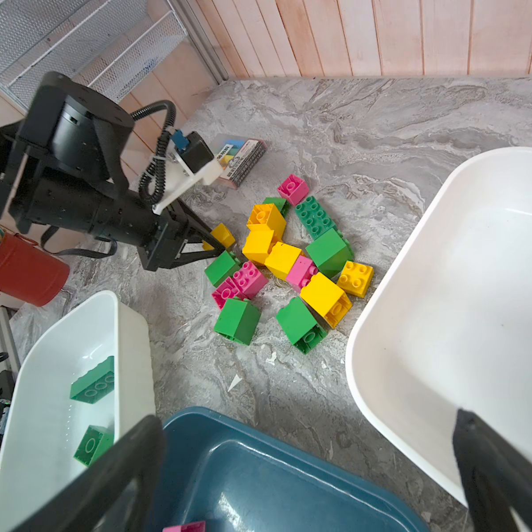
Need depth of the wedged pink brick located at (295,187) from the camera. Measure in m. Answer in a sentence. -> It's about 0.42 meters away.
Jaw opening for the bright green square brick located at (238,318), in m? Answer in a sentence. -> That'd be about 0.04 meters.
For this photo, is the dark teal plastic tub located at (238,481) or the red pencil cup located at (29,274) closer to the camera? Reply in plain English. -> The dark teal plastic tub, by the look of it.
